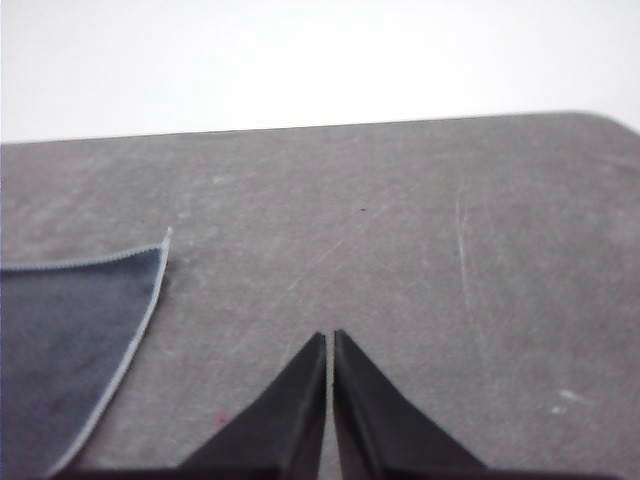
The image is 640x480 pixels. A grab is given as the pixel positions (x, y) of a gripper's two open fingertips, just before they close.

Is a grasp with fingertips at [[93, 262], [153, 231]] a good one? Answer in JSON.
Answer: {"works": false, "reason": "misses"}

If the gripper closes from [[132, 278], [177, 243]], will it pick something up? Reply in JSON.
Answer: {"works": true}

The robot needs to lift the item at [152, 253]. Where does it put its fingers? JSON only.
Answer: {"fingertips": [[122, 276], [182, 242]]}

